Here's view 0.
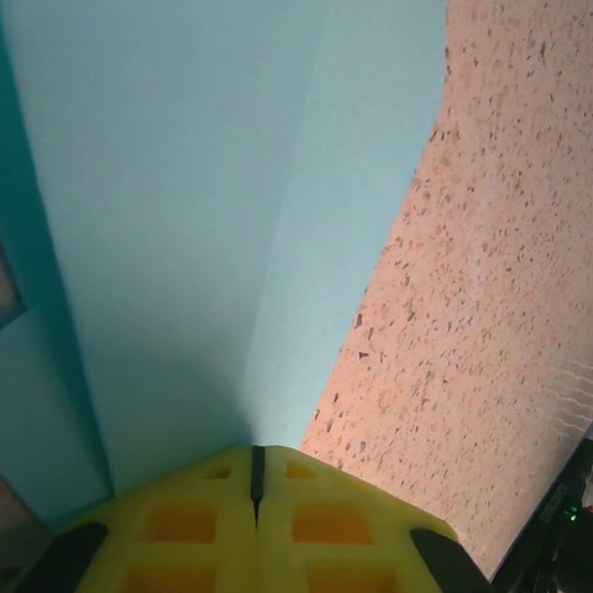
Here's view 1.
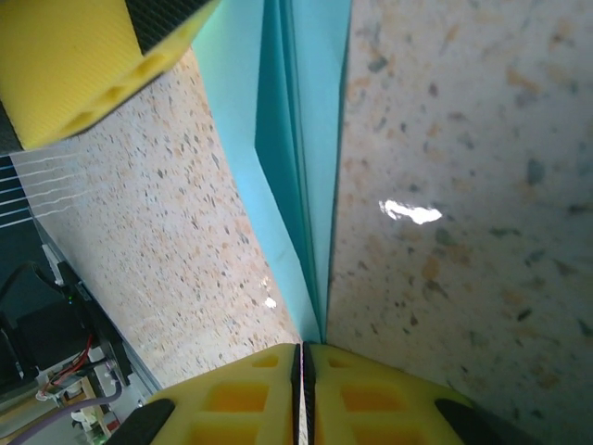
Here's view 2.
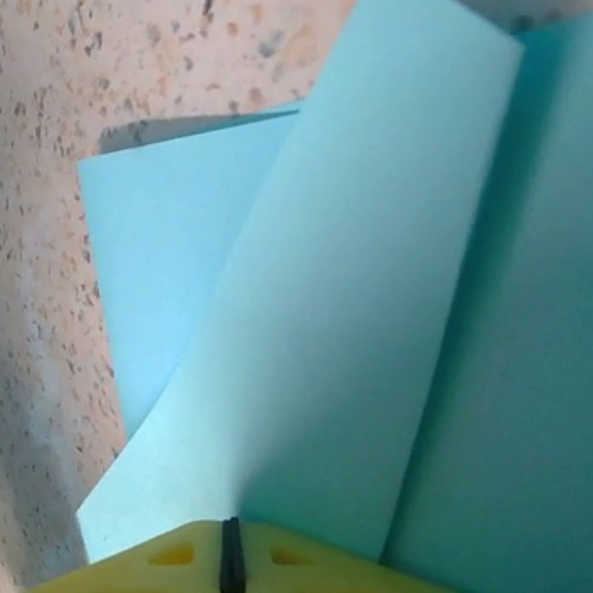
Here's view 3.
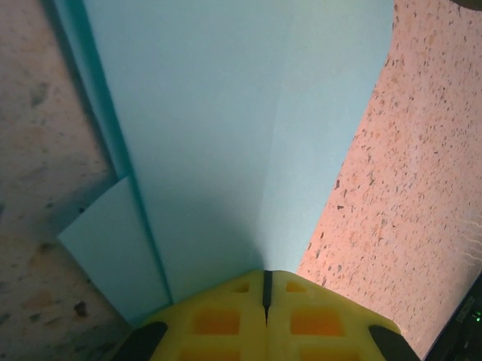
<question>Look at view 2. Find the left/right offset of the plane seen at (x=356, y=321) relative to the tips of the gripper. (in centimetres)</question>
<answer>1.3 centimeters to the right</answer>
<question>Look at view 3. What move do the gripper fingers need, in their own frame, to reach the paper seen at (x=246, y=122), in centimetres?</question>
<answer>0.5 centimeters to the left / 4.9 centimeters up / 0.3 centimeters forward</answer>
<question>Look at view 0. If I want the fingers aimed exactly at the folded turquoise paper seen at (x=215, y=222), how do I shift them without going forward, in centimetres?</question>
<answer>0.7 centimeters to the left / 5.0 centimeters up</answer>
